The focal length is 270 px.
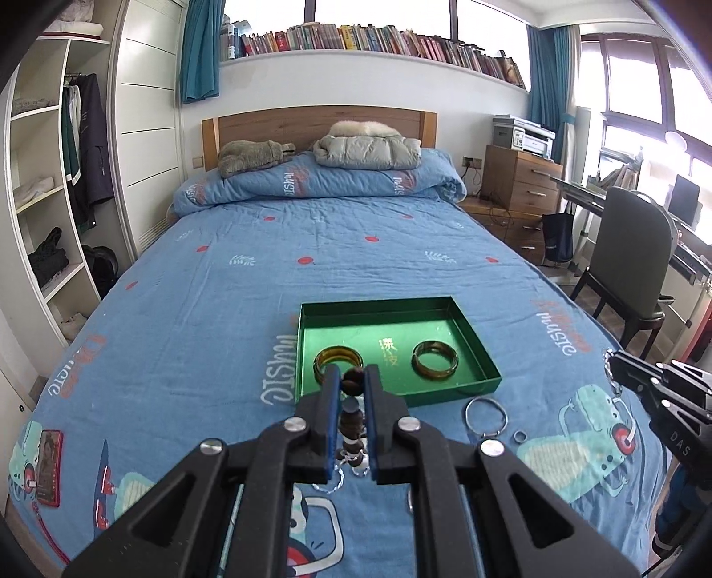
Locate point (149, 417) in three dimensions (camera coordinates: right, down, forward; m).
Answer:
(-0.315, 0.183, 0.309)

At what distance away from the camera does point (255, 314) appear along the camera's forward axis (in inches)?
20.48

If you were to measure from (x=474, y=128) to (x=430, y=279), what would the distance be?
1.672m

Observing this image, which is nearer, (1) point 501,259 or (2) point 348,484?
(2) point 348,484

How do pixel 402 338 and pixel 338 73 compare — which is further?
pixel 338 73

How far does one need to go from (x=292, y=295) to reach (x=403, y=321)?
0.240m

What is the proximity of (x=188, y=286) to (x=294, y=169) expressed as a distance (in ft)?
2.881

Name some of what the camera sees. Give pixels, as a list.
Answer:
- beaded bracelet [351, 411]

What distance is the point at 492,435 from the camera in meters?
0.307

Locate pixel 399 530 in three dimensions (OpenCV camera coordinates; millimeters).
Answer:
(53, 257, 220)

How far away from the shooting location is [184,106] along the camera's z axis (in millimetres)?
1264

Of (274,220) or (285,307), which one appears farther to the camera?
(274,220)

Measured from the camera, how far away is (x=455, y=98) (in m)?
1.447

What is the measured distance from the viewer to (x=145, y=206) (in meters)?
1.154

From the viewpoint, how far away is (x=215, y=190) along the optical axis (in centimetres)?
116.3

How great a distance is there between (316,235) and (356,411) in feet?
2.674

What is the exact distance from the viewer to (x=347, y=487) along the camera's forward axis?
0.265m

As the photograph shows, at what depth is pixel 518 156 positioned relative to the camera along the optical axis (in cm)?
135.0
